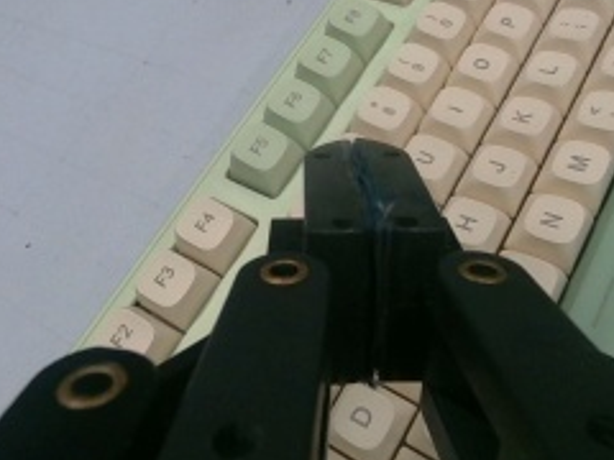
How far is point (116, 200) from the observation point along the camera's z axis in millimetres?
225

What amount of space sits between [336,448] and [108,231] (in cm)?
13.4

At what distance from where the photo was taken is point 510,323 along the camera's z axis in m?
0.068

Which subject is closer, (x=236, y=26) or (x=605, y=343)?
(x=605, y=343)

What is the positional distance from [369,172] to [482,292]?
3.6 cm

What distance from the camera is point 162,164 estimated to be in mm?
228

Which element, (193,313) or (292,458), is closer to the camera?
(292,458)

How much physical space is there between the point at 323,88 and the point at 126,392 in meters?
0.133

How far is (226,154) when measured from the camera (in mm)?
176

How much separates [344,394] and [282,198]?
6.2 centimetres

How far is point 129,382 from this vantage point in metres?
0.063

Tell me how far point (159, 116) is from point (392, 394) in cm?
16.5

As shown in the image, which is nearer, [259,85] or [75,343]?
[75,343]

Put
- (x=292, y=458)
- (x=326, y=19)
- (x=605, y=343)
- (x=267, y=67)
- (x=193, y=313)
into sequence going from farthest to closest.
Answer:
1. (x=267, y=67)
2. (x=326, y=19)
3. (x=193, y=313)
4. (x=605, y=343)
5. (x=292, y=458)

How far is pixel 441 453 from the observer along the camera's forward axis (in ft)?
0.267

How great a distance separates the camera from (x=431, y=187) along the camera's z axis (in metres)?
0.154

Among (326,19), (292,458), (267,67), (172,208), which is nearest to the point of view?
(292,458)

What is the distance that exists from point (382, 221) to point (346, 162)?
2.5 cm

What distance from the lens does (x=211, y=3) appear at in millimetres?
271

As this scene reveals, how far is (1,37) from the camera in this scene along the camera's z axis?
30.7 centimetres

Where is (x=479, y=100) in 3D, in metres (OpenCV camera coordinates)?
(0.051, -0.038, 0.162)

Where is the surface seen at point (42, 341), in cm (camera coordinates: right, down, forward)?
(-9.5, 4.0, 20.2)

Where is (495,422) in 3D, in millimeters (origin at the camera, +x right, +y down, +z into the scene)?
(21, 22, 62)
